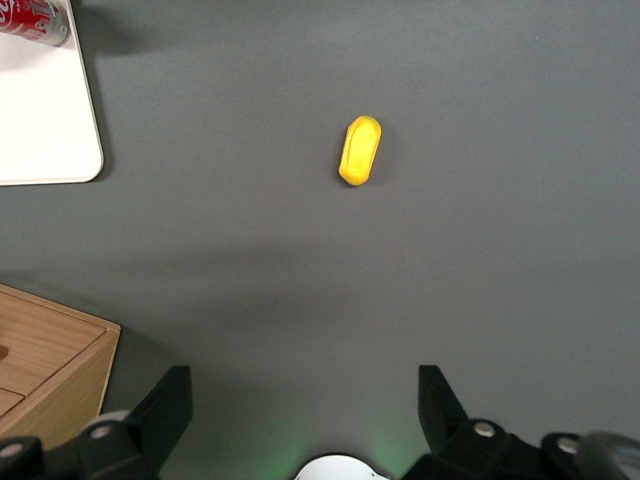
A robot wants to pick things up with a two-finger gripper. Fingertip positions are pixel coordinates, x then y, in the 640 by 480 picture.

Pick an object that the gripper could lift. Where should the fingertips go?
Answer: [[335, 143], [380, 156]]

